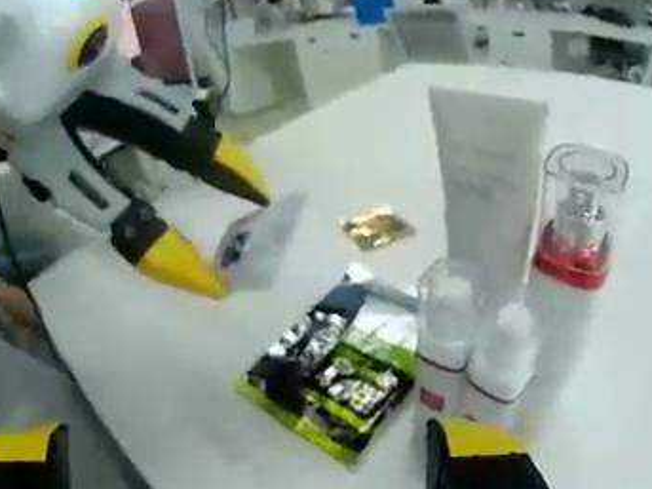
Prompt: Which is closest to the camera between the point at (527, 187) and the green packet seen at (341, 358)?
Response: The point at (527, 187)

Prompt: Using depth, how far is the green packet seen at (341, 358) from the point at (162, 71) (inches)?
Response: About 25.4in

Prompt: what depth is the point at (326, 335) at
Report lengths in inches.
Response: About 12.4in

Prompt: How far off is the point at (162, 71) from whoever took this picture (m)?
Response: About 0.672m

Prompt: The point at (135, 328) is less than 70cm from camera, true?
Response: Yes

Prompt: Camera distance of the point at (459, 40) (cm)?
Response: About 174.6cm

